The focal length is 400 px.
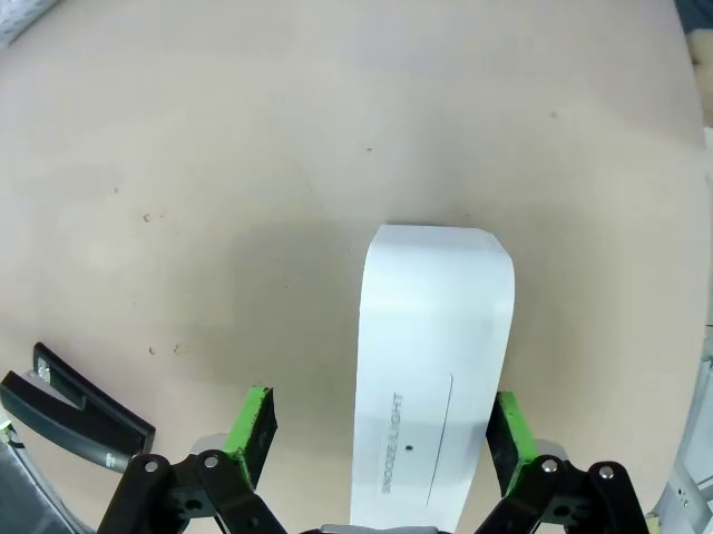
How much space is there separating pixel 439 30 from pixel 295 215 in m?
0.108

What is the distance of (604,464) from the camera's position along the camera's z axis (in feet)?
0.307

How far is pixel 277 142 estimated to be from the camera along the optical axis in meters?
0.176

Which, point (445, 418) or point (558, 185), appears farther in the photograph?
point (558, 185)

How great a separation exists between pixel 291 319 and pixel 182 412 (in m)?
0.108

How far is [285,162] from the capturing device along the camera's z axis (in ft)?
0.587

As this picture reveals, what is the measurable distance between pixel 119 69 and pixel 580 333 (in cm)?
28.4

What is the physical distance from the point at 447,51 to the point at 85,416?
0.303 m

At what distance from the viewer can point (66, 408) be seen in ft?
0.694

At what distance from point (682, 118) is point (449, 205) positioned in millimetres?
136

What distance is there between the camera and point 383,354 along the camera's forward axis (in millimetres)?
125

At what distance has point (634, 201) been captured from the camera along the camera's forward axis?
6.38 inches

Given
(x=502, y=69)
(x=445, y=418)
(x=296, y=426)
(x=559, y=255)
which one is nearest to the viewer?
(x=445, y=418)

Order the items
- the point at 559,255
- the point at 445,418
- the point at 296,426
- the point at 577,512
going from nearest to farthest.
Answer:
the point at 577,512
the point at 445,418
the point at 559,255
the point at 296,426

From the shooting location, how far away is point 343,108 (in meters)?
0.168

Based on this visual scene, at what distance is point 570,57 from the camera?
0.483 ft

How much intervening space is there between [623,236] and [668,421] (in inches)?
5.44

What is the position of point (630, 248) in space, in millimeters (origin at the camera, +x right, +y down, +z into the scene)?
(136, -13, 169)

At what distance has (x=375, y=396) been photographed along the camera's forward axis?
0.130 metres

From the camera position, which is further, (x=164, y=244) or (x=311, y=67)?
(x=164, y=244)

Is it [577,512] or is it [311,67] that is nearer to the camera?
[577,512]

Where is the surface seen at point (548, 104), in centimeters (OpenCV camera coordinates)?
(8.6, -7.7, 15.6)

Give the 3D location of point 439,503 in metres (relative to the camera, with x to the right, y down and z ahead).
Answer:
(0.033, 0.093, 0.143)
